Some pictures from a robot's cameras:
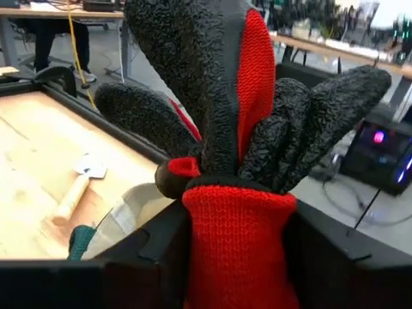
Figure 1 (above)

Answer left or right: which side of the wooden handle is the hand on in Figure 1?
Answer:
Right.
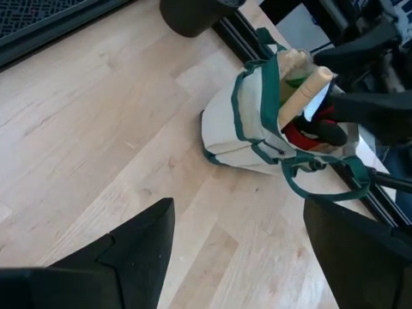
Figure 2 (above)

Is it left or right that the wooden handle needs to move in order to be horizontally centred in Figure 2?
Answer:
Left.
